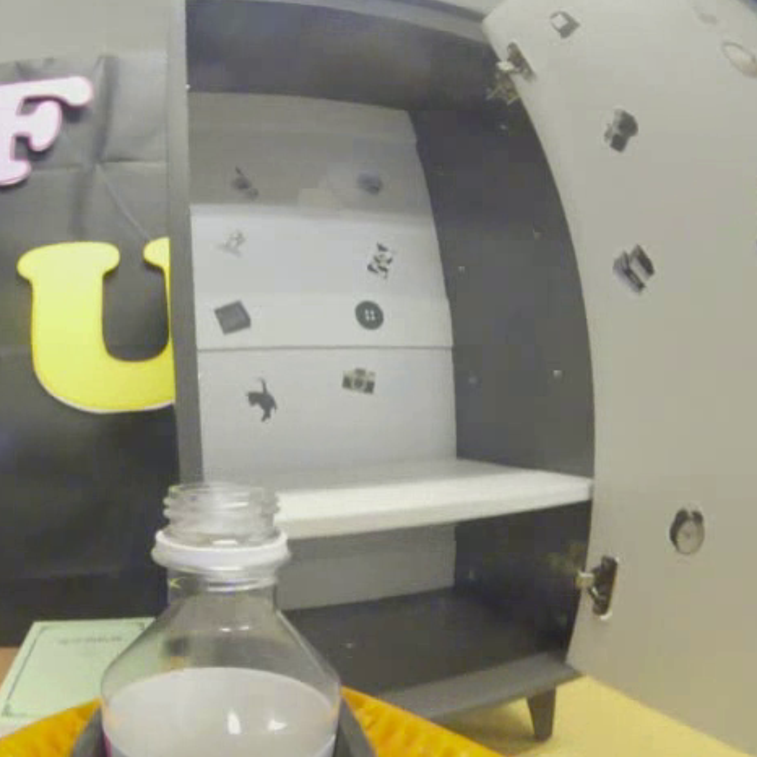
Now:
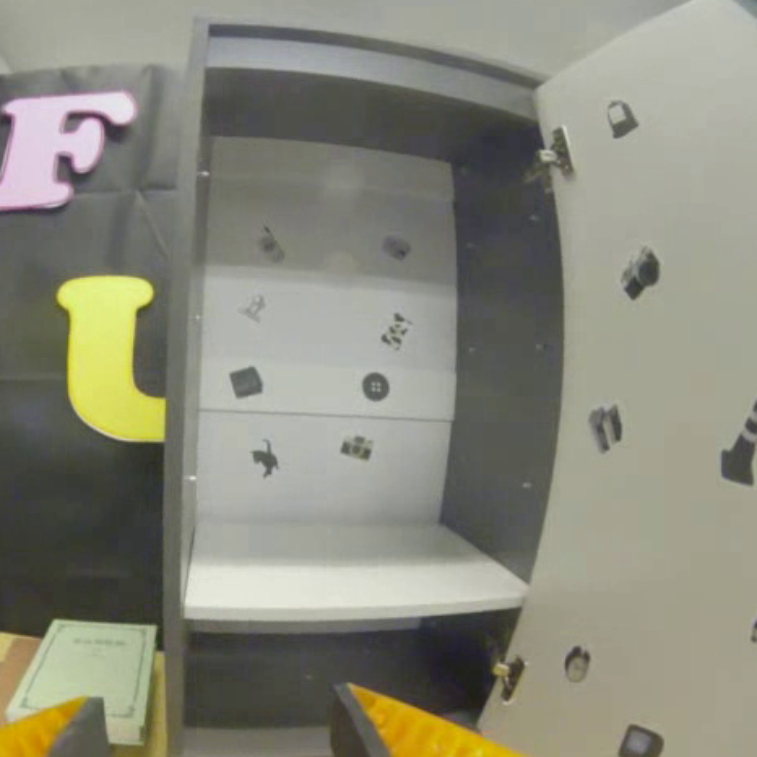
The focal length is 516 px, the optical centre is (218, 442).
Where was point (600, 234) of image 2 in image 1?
[573, 111]
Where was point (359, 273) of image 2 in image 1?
[336, 207]
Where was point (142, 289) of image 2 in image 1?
[108, 254]
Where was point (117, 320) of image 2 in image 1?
[84, 286]
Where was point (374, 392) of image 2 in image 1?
[368, 320]
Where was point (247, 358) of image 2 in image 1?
[232, 293]
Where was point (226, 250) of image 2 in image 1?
[200, 190]
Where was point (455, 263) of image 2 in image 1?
[428, 197]
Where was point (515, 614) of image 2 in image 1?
[586, 509]
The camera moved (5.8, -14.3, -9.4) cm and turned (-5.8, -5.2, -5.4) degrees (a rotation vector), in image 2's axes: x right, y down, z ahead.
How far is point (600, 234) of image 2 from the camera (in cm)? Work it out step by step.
Same point in image 1: (573, 111)
Lens distortion: too large to triangulate
Estimated depth ≈ 33.3 cm
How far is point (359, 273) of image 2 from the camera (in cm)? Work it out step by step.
Same point in image 1: (336, 207)
Lens distortion: too large to triangulate
Estimated depth ≈ 68.4 cm
